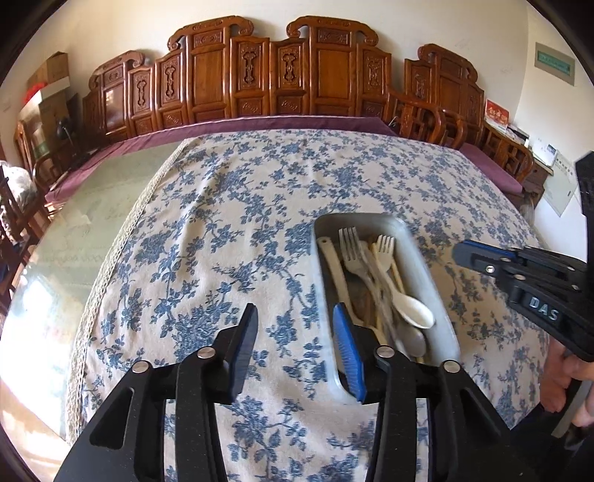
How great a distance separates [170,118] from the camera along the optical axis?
1051 mm

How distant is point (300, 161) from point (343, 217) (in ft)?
0.852

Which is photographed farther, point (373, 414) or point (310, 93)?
point (310, 93)

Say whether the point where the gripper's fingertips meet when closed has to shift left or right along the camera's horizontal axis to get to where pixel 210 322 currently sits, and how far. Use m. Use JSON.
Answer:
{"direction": "left", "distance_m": 0.096}

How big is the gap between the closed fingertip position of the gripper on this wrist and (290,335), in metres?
0.112

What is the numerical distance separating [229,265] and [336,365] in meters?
0.189

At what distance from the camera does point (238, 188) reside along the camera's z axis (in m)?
0.401

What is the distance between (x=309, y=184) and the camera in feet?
1.347

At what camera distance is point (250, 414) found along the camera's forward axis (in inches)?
6.77

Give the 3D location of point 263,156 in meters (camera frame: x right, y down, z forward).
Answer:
(-0.077, -0.221, 0.490)

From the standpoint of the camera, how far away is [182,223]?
1.109 ft

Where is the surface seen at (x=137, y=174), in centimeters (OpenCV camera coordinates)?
(-41.4, -20.3, 46.4)

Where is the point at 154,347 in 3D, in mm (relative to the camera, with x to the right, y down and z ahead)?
(-160, 108, 206)

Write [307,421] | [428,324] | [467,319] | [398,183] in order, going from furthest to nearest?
[398,183] > [467,319] > [428,324] > [307,421]

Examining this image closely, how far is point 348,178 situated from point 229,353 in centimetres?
41.9

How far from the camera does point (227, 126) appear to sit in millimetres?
986

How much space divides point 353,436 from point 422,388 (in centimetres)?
15.5

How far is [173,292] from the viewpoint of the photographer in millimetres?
256

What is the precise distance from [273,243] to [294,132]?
1.462ft

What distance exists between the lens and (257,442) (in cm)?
15.3

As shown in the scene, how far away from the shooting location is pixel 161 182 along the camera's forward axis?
423 millimetres

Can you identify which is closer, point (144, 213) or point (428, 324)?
point (428, 324)

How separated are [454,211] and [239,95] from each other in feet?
3.973

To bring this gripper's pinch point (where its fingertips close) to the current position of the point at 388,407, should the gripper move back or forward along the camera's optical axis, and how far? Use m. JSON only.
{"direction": "back", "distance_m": 0.078}

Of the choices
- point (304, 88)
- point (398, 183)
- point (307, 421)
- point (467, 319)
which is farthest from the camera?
point (304, 88)

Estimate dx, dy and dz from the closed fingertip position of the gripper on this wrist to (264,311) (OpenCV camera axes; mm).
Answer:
(-35, 31, 116)

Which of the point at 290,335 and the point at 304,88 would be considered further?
the point at 304,88
